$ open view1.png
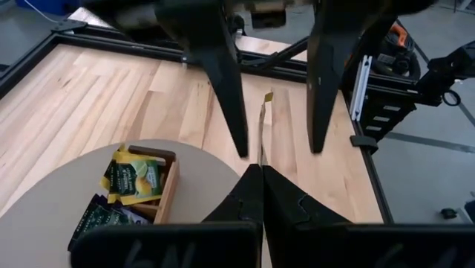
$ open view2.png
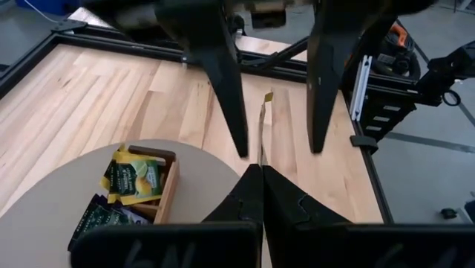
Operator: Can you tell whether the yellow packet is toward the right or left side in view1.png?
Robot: left
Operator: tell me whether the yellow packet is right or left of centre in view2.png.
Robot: left
